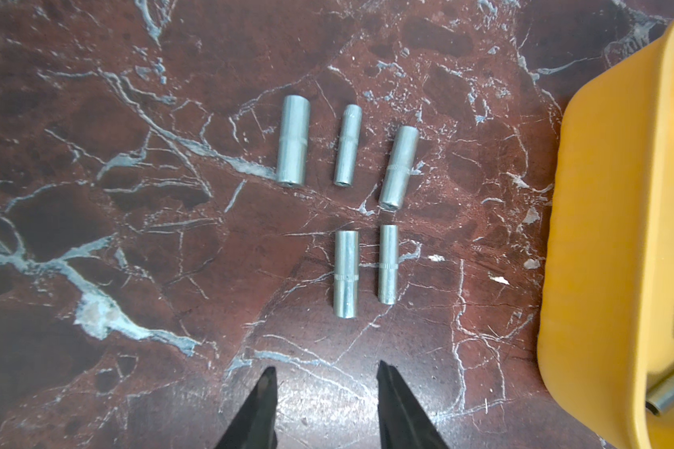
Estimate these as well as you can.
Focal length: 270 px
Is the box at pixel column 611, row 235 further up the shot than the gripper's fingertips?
yes
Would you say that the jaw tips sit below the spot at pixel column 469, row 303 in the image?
yes
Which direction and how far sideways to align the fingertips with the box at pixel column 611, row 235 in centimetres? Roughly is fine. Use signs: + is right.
15
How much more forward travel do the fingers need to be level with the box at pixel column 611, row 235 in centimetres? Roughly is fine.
6
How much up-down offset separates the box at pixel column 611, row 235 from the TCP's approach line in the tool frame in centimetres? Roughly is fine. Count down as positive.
-2
